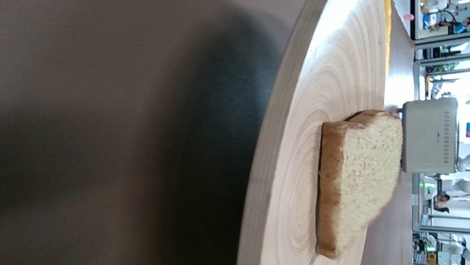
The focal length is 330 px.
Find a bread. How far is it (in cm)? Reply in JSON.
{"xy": [362, 146], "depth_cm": 25.6}
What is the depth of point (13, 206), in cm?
10.4
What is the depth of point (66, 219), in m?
0.120
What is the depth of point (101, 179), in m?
0.132
